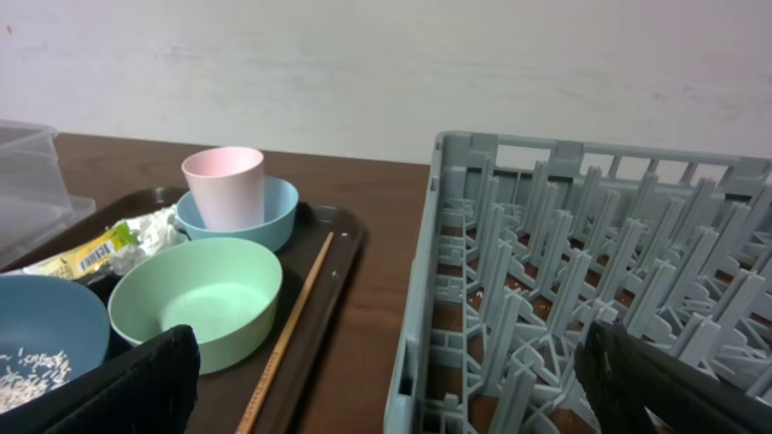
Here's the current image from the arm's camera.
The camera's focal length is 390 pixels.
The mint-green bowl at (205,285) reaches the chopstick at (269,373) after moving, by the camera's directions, 3 in right, 2 in down and 3 in back.
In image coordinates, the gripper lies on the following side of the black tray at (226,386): right.
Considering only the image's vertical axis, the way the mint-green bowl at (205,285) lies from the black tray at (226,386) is up.
